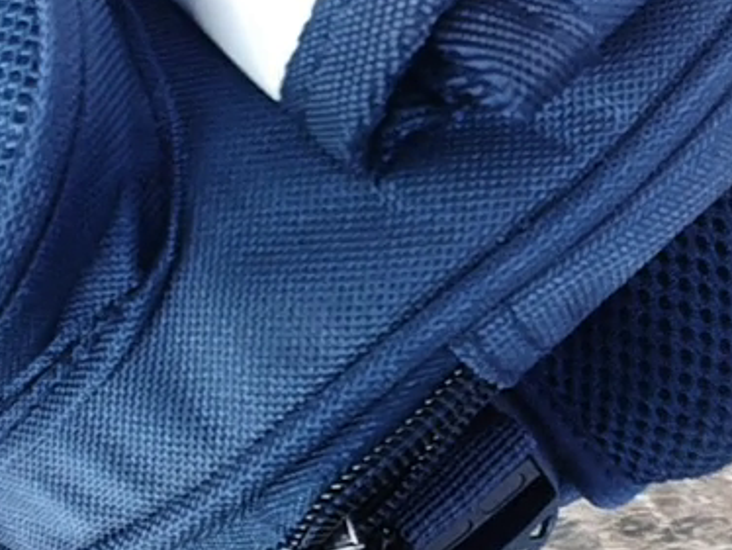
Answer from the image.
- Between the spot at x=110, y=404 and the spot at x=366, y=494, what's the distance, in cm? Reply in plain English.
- About 4 cm apart.
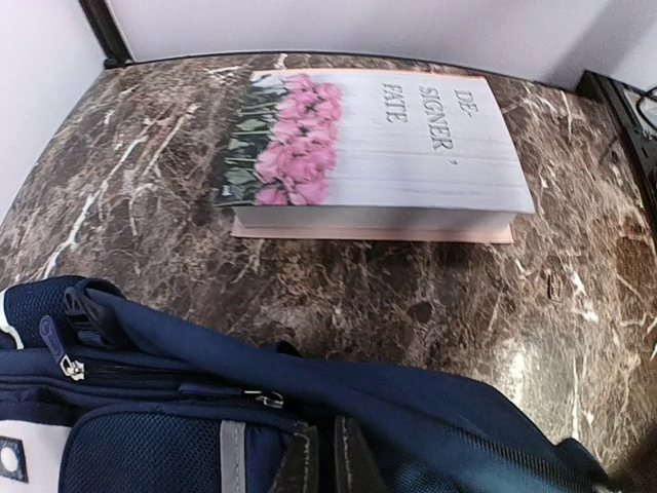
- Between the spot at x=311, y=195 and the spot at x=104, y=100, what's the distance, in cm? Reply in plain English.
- About 36 cm apart.
